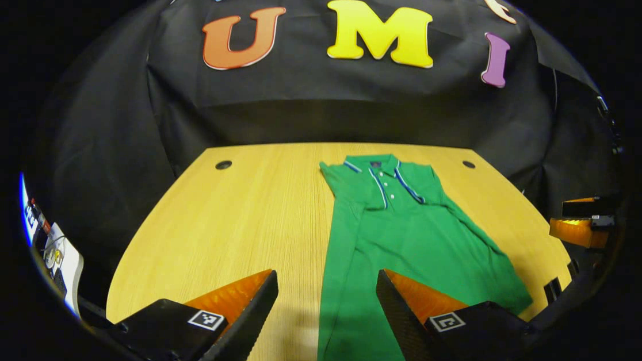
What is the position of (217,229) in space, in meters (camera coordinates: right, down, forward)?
(-0.207, 0.109, 0.313)

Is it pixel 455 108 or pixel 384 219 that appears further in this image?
pixel 455 108

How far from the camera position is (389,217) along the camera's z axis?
1.122 ft

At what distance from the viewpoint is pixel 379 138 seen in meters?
0.628

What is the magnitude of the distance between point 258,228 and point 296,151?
338 millimetres

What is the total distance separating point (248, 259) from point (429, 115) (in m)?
0.730

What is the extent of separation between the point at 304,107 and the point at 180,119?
0.473 meters

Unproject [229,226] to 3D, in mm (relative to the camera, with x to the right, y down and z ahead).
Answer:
(-181, 102, 322)

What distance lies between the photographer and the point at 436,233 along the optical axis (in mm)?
294

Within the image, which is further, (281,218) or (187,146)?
(187,146)

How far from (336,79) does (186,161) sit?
0.694 m

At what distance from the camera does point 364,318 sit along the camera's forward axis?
0.178m

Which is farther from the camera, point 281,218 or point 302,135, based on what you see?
point 302,135

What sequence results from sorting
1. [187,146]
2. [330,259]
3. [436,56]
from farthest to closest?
[187,146], [436,56], [330,259]

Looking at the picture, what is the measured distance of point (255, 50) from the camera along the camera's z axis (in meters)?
0.381

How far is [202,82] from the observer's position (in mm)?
423

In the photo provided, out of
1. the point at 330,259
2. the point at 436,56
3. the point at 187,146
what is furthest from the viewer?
the point at 187,146

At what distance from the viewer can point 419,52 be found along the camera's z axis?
37.5 cm

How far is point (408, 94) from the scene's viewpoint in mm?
503

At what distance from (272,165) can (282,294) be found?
390 millimetres

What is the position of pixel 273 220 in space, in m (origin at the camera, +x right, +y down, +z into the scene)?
(-0.093, 0.088, 0.343)

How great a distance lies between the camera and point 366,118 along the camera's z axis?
1.884ft

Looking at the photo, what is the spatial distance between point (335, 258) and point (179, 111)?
0.715 m
